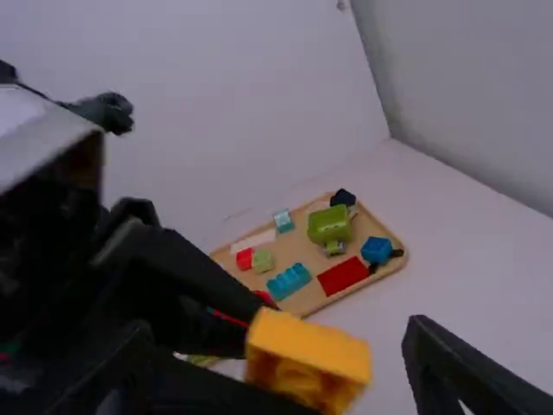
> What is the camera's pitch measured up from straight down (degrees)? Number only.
64
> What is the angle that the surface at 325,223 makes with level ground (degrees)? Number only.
9
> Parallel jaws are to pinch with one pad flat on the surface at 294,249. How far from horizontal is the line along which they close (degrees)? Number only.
90
